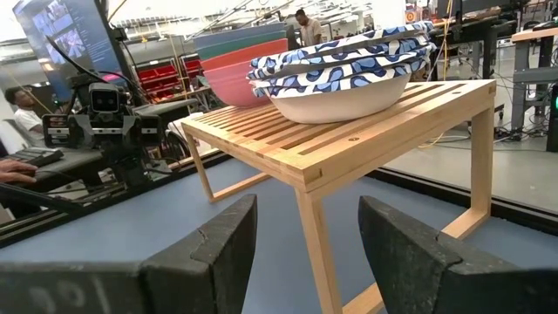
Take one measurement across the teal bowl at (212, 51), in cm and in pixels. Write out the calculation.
Real span ≈ 14.1 cm
Edge pixels: (199, 55), (284, 31)
Span in the image = √((284 − 199)² + (55 − 31)²) = 88 px
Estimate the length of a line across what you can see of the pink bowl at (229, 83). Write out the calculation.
Real span ≈ 7.1 cm
Edge pixels: (231, 65), (241, 107)
Span in the image = √((241 − 231)² + (107 − 65)²) = 43 px
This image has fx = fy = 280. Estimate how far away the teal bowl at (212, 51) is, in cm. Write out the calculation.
Depth = focal length × real span ÷ span in the image = 280 × 14.1 ÷ 88 = 44.9 cm
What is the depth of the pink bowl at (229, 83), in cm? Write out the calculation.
Depth = focal length × real span ÷ span in the image = 280 × 7.1 ÷ 43 = 46.2 cm
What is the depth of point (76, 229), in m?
0.588
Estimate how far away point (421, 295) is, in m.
0.065
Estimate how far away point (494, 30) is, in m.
2.562
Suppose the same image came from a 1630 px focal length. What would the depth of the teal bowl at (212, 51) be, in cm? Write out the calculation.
Depth = focal length × real span ÷ span in the image = 1630 × 14.1 ÷ 88 = 261.2 cm
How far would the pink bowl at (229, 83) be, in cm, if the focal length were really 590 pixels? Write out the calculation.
Depth = focal length × real span ÷ span in the image = 590 × 7.1 ÷ 43 = 97.4 cm
